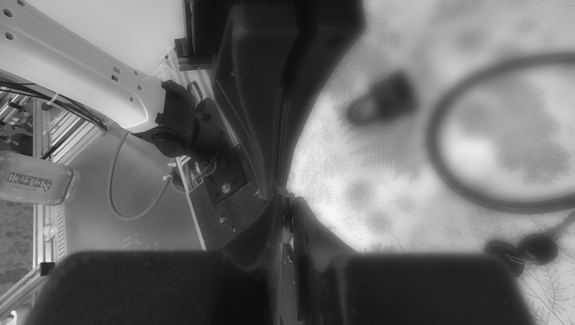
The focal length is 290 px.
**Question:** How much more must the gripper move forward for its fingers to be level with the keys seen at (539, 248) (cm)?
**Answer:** 3.4 cm

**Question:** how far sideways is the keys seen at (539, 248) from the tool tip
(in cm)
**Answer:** Right by 23.6 cm

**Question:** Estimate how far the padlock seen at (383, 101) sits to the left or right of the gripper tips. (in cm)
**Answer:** Right by 11.7 cm

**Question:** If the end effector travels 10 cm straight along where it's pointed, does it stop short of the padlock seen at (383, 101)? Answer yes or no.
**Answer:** Yes

